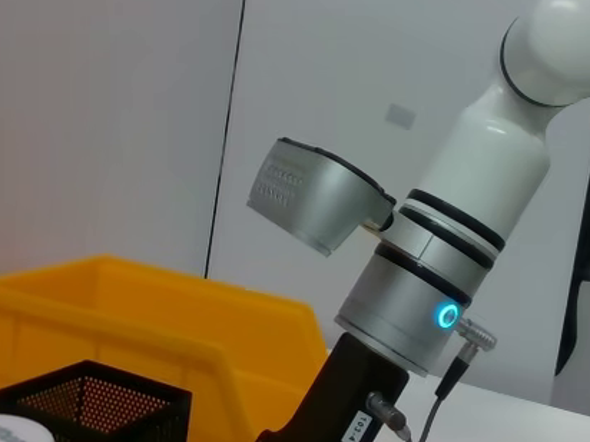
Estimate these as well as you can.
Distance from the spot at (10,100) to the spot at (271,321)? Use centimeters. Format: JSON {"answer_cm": 25}
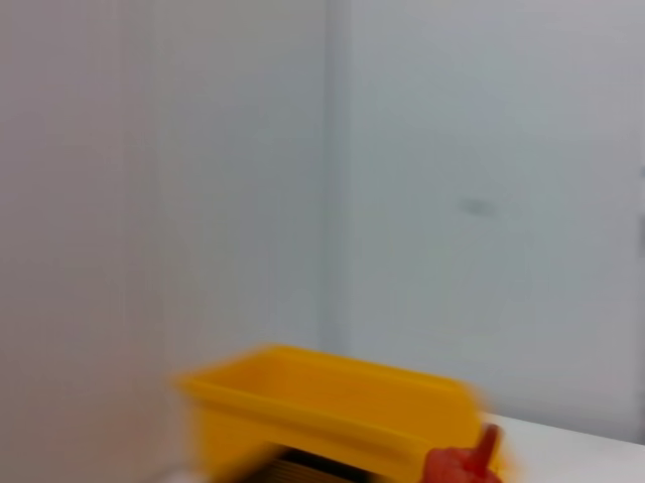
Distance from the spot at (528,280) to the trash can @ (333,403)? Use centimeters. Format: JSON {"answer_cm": 37}
